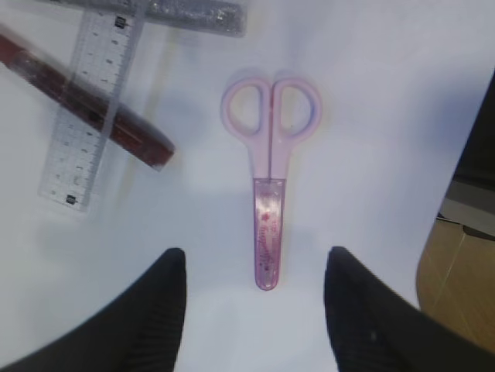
- From the fingertips, how would one move along the gripper's axes to arrive at the red glue pen?
A) left 9.3 cm, then up 3.2 cm, then forward 10.8 cm
B) left 9.3 cm, then down 3.2 cm, then forward 10.8 cm
C) right 9.3 cm, then up 3.2 cm, then forward 10.8 cm
D) right 9.3 cm, then down 3.2 cm, then forward 10.8 cm
- A
- how far is the pink scissors away from the gripper tips
A) 9.5 cm
B) 5.9 cm
- A
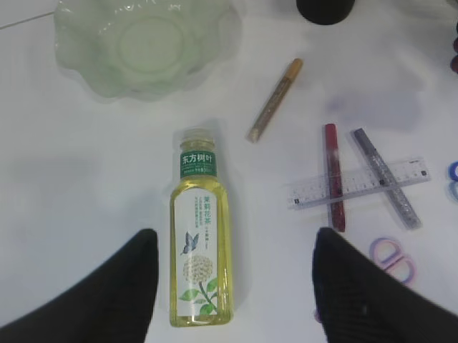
- From the fingertips, how would one move along the gripper's axes to arrive at the pen holder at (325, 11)?
A) left 12.4 cm, then up 8.9 cm, then forward 41.3 cm
B) right 12.4 cm, then up 8.9 cm, then forward 41.3 cm
C) right 12.4 cm, then down 8.9 cm, then forward 41.3 cm
D) left 12.4 cm, then down 8.9 cm, then forward 41.3 cm
- B
